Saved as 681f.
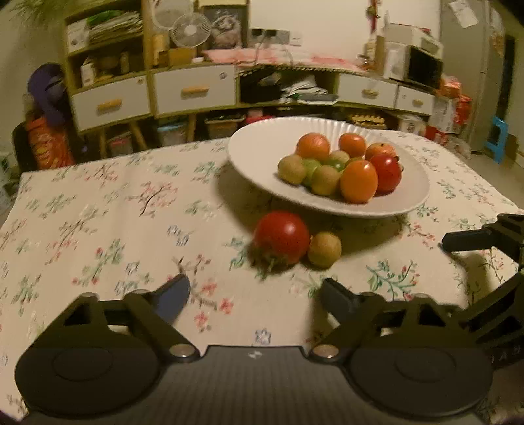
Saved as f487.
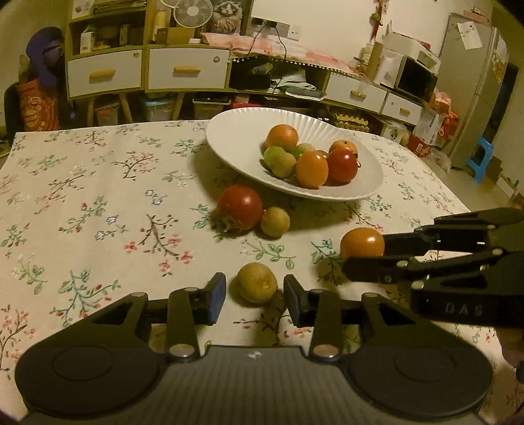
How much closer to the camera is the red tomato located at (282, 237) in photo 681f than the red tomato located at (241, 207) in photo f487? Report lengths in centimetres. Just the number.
3.2

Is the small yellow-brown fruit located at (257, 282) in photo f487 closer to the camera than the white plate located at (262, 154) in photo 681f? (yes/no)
yes

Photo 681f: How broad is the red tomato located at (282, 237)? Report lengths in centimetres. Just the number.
3.8

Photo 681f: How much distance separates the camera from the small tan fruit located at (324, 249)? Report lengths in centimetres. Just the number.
15.9

